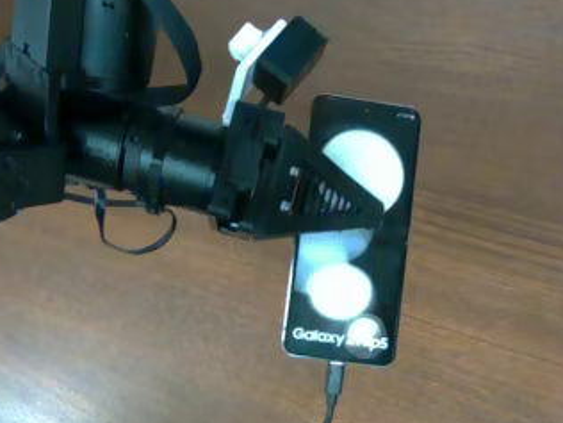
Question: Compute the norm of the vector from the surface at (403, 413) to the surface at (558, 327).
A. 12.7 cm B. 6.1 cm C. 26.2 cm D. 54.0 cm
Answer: A. 12.7 cm

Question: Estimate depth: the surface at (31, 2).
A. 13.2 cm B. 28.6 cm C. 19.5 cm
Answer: B. 28.6 cm

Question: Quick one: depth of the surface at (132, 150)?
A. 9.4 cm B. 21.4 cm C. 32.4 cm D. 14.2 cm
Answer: C. 32.4 cm

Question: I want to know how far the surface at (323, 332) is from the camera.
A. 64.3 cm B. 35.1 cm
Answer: B. 35.1 cm

